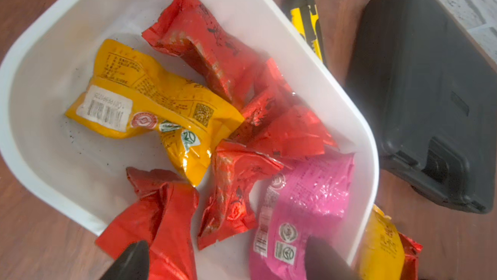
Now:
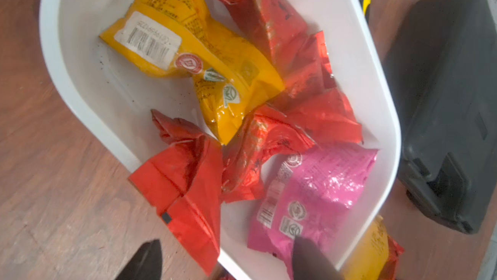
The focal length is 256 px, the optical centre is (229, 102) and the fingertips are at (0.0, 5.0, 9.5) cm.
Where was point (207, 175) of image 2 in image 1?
[174, 221]
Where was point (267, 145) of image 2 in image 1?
[241, 175]
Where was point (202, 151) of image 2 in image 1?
[166, 200]
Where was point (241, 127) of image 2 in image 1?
[210, 165]
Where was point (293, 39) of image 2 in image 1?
[246, 71]
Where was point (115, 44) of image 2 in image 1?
[78, 118]
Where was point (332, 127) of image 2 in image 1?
[296, 145]
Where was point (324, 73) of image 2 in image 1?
[284, 93]
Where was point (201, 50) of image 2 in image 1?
[152, 107]
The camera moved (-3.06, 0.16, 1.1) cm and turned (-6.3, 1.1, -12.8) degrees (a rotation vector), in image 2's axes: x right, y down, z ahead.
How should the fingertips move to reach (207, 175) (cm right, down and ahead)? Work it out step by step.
Match in image 1: (174, 221)
Lens distortion: small
With the camera's turn undone = (174, 221) rotated by (6.3, -1.1, 12.8) degrees = (150, 174)
Parallax in x = 150 − 207 = -57 px
Pixels from centre = 150 − 229 = -79 px
Depth = (focal length × move right − pixels from centre × move ahead) ÷ parallax = (256 × (-3.06) − (-79) × 1.1) ÷ (-57) = (-783.36 − (-86.9)) ÷ (-57) = -696.46 ÷ (-57) = 12.2 cm
Right of the camera ≈ -1.0 cm
Down from the camera ≈ 3.3 cm
From the fingertips = (right, down, depth) − fingertips = (-1.0, 3.3, 12.2) − (0.0, 5.0, 9.5) = (-1.0, -1.7, 2.7) cm
Would the fingertips close on that exact spot? no
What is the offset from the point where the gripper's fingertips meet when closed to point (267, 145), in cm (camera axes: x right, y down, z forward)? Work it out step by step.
Match in image 1: (241, 175)
Lens distortion: small
With the camera's turn undone = (241, 175) rotated by (6.3, -1.1, 12.8) degrees = (223, 146)
Parallax in x = 223 − 267 = -44 px
Pixels from centre = 223 − 229 = -6 px
Depth = (focal length × move right − pixels from centre × move ahead) ÷ parallax = (256 × (-3.06) − (-6) × 1.1) ÷ (-44) = (-783.36 − (-6.6)) ÷ (-44) = -776.76 ÷ (-44) = 17.7 cm
Right of the camera ≈ 2.6 cm
Down from the camera ≈ 2.8 cm
From the fingertips = (right, down, depth) − fingertips = (2.6, 2.8, 17.7) − (0.0, 5.0, 9.5) = (2.6, -2.2, 8.2) cm
Would the fingertips close on that exact spot? no
